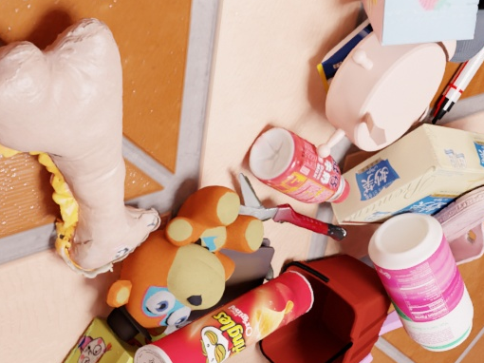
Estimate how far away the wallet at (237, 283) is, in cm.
94.8
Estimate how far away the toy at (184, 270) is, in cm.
84.6
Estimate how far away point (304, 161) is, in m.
0.893
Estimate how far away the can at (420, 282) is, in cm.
103.1
